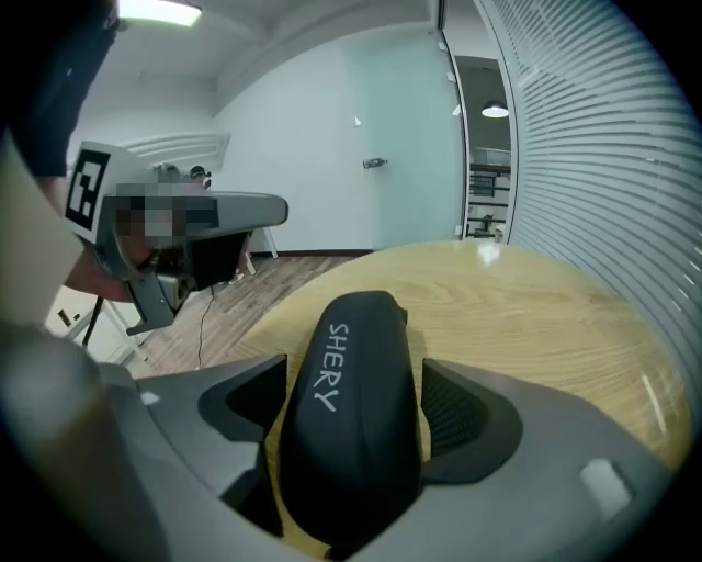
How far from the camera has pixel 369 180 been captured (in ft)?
4.884

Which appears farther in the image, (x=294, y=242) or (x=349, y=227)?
(x=294, y=242)

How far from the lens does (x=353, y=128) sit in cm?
125.0

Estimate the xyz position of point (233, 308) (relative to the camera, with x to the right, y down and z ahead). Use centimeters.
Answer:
(-125.1, 31.1, 150.1)

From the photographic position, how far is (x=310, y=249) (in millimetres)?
2239

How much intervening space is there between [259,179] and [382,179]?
5.478 feet

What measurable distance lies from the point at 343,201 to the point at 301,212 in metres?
0.614

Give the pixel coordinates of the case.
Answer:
[358,329]

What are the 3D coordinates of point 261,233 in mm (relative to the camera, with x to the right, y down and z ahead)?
(-1442, -727, 2382)

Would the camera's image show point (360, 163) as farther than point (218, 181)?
No

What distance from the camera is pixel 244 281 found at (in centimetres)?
201.7

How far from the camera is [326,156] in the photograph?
58.37 inches

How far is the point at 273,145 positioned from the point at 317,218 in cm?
108.6

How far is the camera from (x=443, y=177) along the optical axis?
123.5 cm

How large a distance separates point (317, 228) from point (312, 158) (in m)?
0.824

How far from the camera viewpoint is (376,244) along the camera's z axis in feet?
6.035

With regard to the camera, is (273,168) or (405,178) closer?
(405,178)

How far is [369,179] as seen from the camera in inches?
58.38
